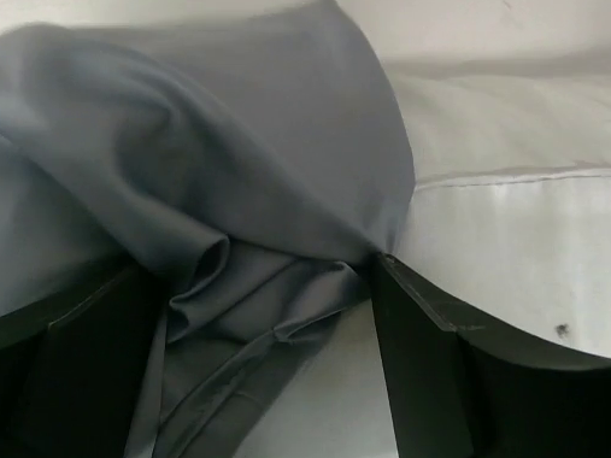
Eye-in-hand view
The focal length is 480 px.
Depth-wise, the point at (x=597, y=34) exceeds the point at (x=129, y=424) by 29.6 centimetres.
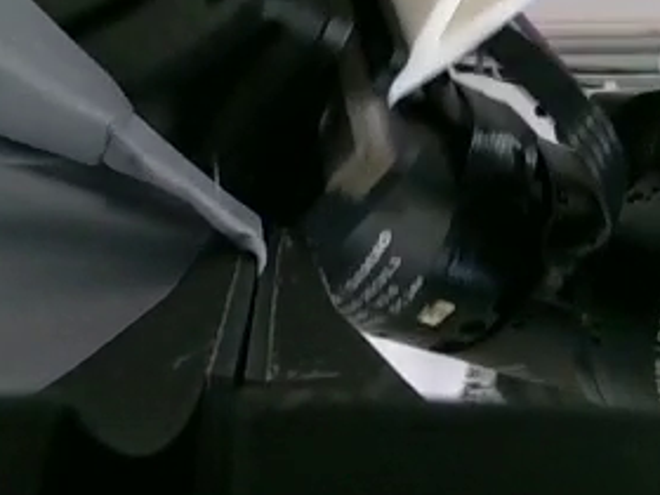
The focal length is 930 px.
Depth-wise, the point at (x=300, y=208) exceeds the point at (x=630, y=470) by 12.5 centimetres.
